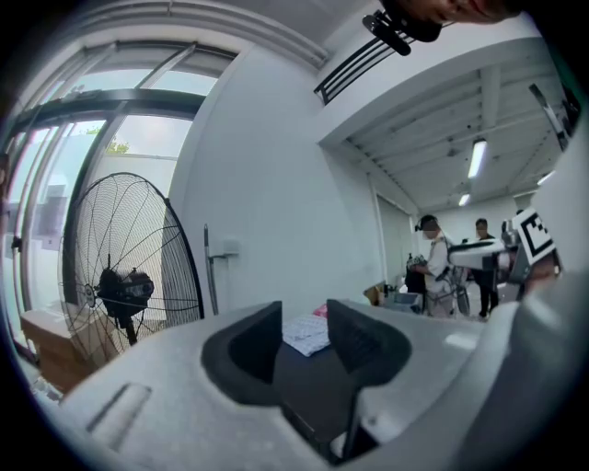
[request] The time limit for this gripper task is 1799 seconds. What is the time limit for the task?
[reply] 1799 seconds
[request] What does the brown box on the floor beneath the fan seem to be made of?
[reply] Cardboard
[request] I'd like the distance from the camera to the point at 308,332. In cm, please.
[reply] 46.0
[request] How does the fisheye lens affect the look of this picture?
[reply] It bends straight lines into curves and leaves the corners dark.
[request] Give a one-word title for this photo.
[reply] Workshop
